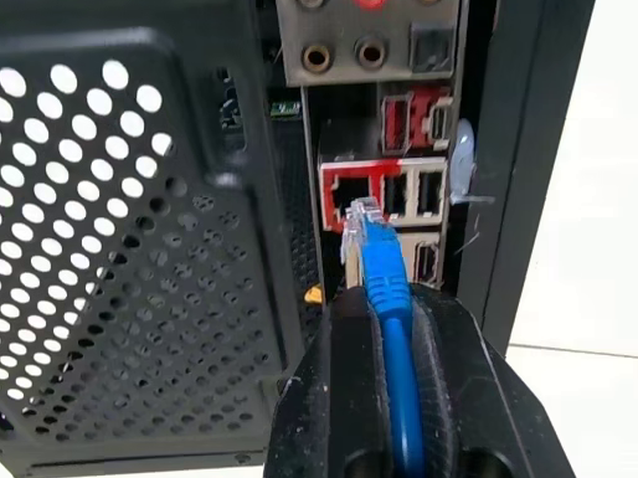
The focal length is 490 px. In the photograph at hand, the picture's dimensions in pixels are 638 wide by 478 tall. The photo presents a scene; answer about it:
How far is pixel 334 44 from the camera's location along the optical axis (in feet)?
0.337

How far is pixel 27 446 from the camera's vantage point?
17.9 cm

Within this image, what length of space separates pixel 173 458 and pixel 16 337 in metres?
0.080

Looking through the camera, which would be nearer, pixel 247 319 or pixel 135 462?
pixel 247 319

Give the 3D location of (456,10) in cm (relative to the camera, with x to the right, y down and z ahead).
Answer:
(2.8, -4.6, 9.9)

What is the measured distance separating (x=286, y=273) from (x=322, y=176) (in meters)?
0.031

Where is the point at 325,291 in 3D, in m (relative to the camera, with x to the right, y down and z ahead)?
(0.002, 0.015, 0.142)

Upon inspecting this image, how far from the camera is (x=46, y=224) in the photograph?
12.3 centimetres

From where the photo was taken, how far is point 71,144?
0.366 ft

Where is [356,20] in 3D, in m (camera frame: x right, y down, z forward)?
(0.008, -0.044, 0.100)

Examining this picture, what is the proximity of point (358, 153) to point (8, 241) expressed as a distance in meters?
0.091

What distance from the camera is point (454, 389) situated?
6.1 centimetres

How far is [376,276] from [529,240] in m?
0.063

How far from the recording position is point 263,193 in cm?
12.1

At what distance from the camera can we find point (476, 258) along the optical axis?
13.5cm

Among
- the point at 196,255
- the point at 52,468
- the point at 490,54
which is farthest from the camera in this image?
the point at 52,468

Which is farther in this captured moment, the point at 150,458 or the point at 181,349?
the point at 150,458

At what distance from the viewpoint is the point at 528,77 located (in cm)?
10.5

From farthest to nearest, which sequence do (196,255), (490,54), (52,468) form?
(52,468)
(196,255)
(490,54)

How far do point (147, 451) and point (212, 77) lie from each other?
0.150m

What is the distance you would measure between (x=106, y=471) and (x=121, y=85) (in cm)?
16.0

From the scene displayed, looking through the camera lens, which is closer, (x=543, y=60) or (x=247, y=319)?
(x=543, y=60)

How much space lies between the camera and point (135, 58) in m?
0.101
